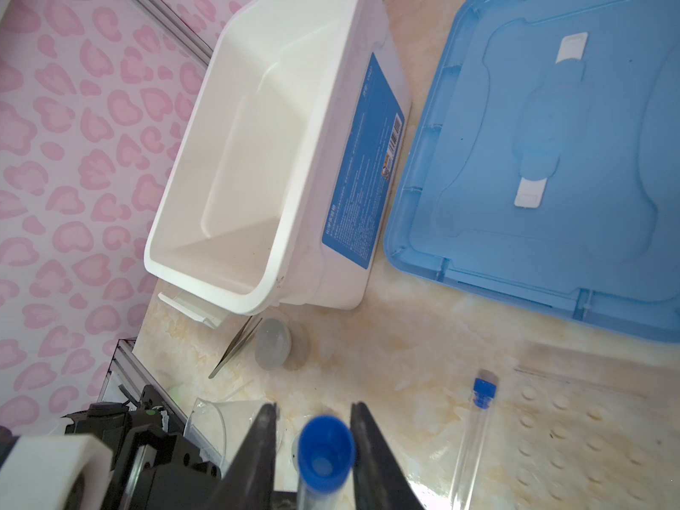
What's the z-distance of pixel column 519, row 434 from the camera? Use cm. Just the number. 24.1
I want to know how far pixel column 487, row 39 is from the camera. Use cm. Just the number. 34.5
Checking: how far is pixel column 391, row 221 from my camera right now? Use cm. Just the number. 34.0
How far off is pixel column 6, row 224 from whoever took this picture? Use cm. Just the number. 49.6
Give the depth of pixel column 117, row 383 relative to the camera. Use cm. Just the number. 61.5
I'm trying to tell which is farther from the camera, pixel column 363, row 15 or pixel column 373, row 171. pixel column 373, row 171
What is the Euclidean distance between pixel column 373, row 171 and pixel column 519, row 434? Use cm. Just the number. 25.2
